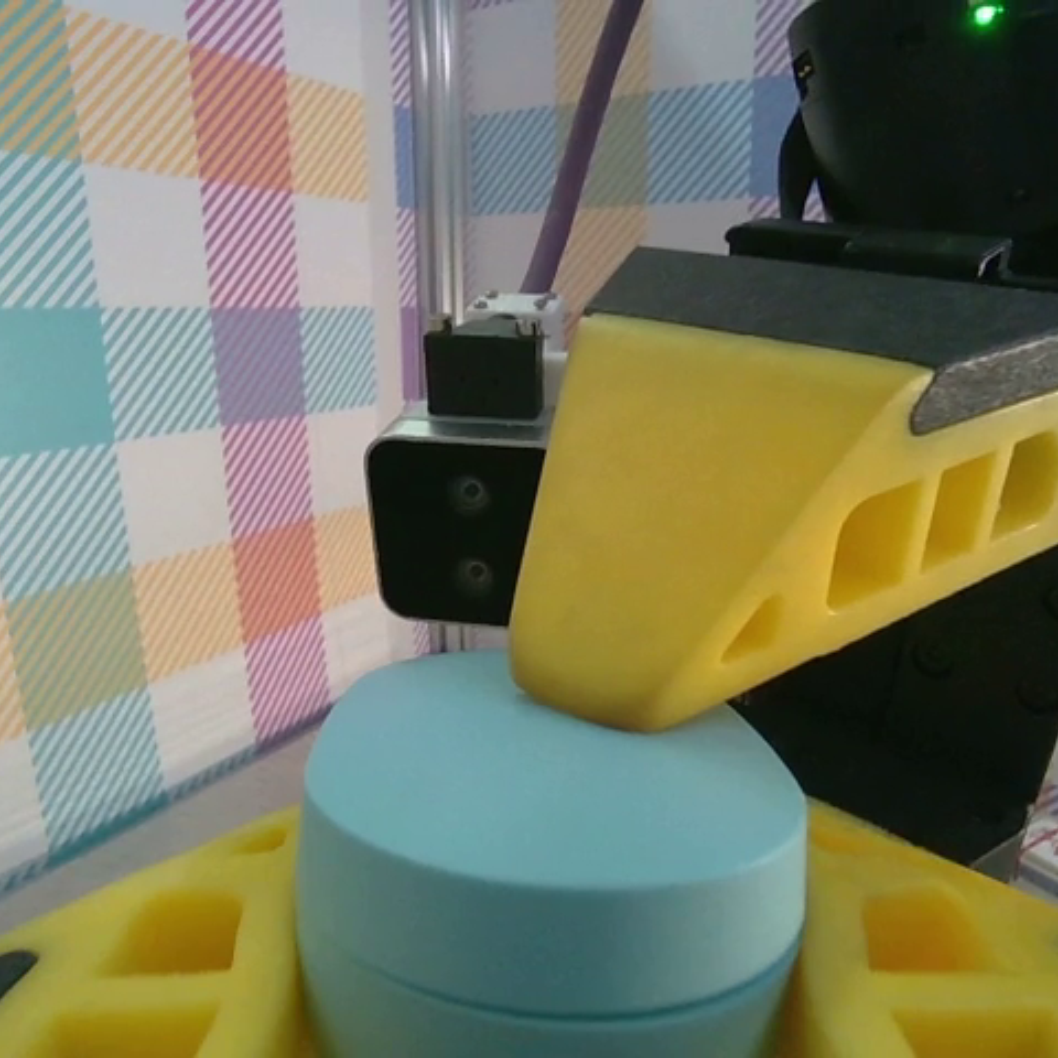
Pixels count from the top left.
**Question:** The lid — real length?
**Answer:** 1.5 inches.

